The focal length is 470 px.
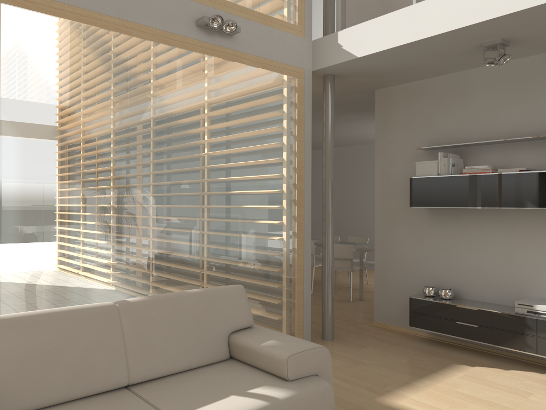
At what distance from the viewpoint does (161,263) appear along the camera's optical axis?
360 centimetres

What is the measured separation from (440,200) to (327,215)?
3.58 ft

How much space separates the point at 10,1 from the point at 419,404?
3.74 meters

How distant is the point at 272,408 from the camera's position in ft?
7.47

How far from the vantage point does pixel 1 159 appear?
289 centimetres

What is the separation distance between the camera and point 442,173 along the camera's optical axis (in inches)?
179

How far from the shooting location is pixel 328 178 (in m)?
4.79

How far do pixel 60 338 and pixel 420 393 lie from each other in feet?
8.28

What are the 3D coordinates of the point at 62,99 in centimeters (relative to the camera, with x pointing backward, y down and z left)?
(-313, -70, 139)

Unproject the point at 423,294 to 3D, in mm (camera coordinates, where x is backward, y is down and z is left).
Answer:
(-4836, 919, -1535)

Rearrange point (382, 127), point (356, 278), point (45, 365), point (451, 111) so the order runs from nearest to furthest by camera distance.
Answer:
point (45, 365)
point (451, 111)
point (382, 127)
point (356, 278)

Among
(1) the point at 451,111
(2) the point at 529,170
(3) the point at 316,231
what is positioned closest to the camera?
(2) the point at 529,170

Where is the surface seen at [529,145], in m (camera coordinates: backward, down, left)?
(-4.19, -0.53, -2.28)

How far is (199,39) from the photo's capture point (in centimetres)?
382

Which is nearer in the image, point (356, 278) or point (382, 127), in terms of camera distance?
point (382, 127)

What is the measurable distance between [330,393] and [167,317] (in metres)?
0.99

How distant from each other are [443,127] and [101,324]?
3.80 meters

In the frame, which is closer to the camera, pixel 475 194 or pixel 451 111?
pixel 475 194

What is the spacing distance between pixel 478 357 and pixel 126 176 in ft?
11.3

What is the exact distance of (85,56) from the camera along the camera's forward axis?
3222 mm

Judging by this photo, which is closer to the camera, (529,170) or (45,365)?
(45,365)

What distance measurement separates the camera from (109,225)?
3335 millimetres

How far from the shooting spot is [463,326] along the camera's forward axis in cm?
434
